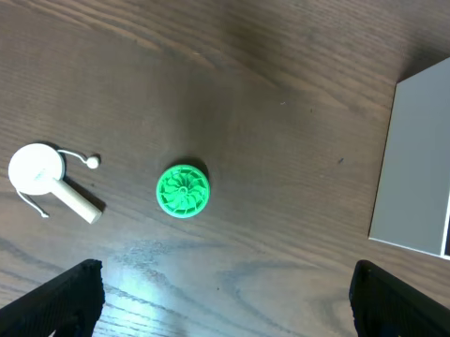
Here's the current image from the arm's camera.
- TCP advance needed to reach the box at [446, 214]: 13.4 centimeters.
- the green round toy lateral side vs the fingertips: Left.
- TCP advance needed to reach the green round toy: 18.9 centimeters.
- the box left-right offset relative to the gripper: Right: 18.4 centimeters.
